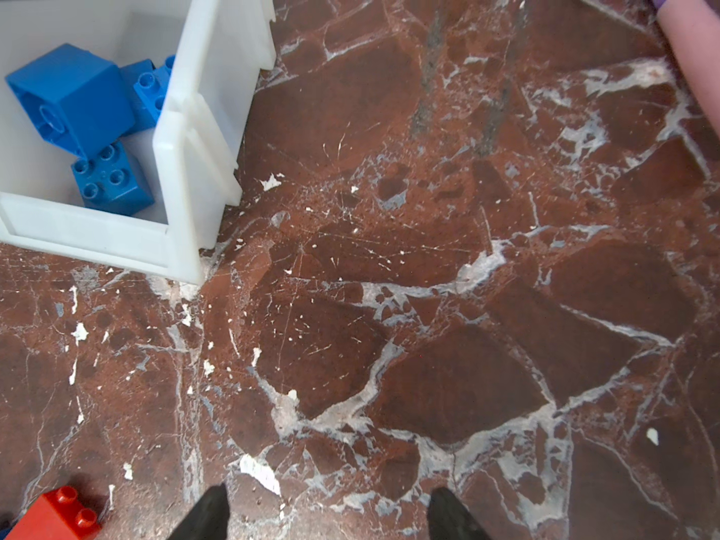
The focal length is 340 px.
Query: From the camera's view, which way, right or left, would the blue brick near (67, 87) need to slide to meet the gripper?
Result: right
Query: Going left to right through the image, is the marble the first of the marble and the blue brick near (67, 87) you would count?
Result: no
